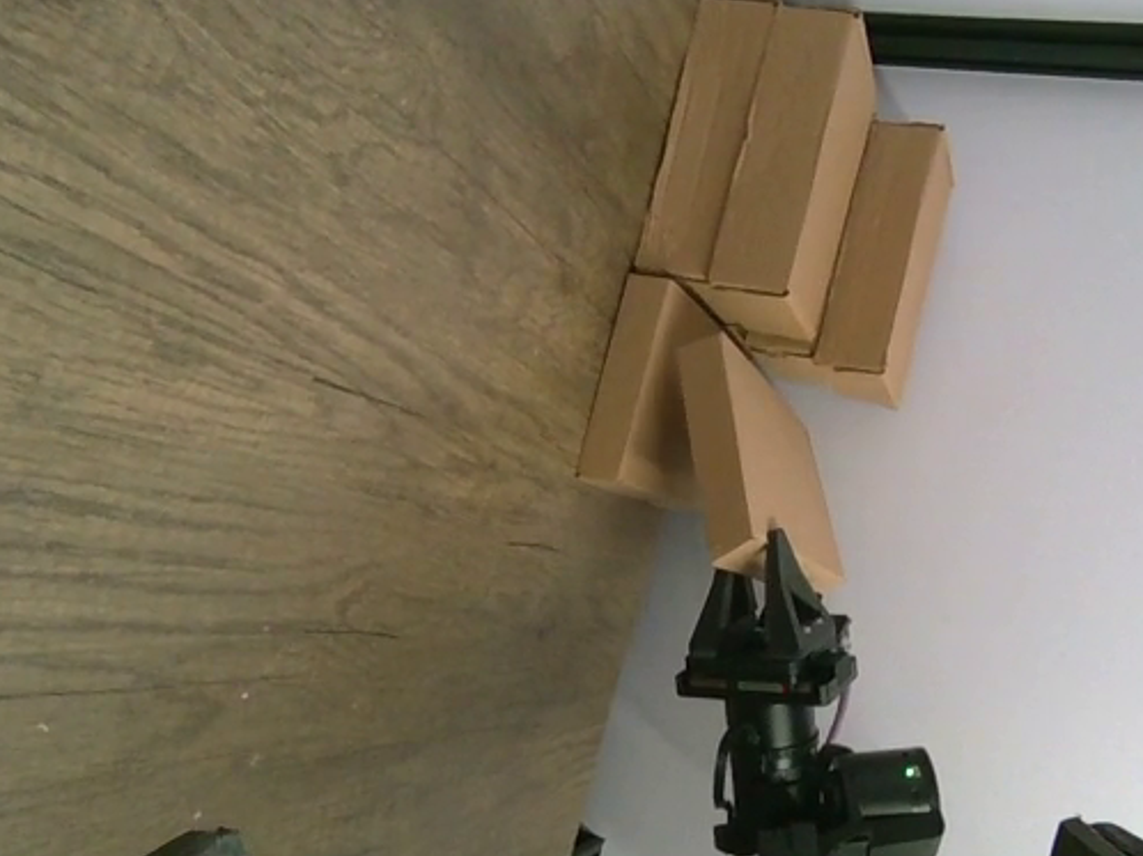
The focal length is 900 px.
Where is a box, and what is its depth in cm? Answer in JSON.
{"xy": [639, 450], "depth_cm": 58.1}
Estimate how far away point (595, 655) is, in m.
0.688
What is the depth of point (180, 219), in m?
0.282
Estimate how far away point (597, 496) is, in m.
0.622
